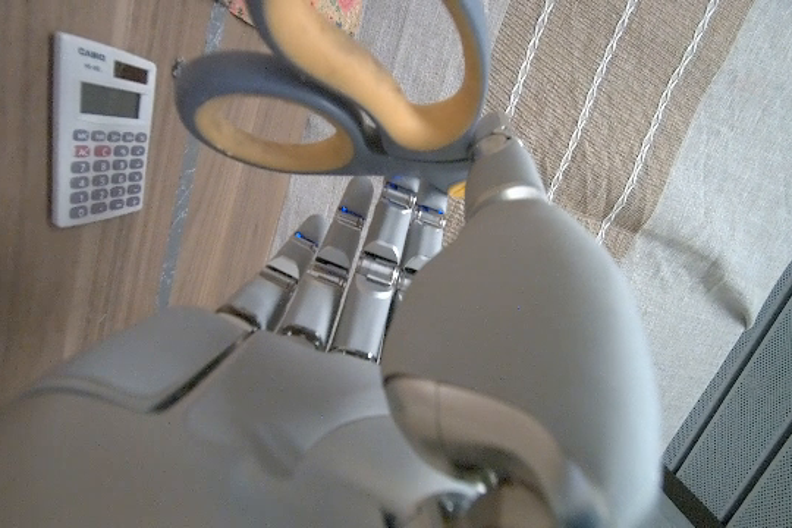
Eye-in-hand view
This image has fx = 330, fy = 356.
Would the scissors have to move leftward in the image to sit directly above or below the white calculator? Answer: Yes.
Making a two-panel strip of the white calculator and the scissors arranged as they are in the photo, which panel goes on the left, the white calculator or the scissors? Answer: The white calculator.
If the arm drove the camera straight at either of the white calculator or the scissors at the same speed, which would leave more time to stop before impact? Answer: The white calculator.
